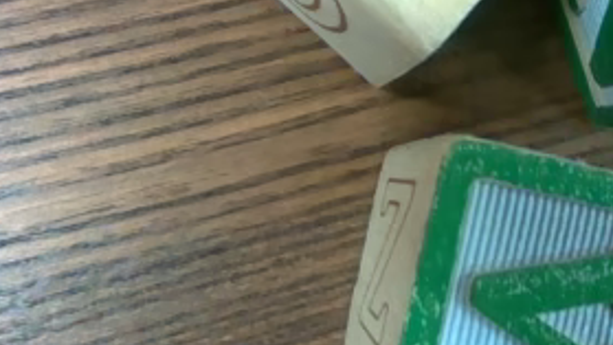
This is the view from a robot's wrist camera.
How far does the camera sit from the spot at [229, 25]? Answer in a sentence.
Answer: From the lens, the spot at [229, 25] is about 9.8 cm away.
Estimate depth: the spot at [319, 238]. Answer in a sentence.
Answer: As far as I can tell, the spot at [319, 238] is 9.9 cm from the camera.
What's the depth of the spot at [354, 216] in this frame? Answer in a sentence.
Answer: The camera sees the spot at [354, 216] at a depth of 9.9 cm.
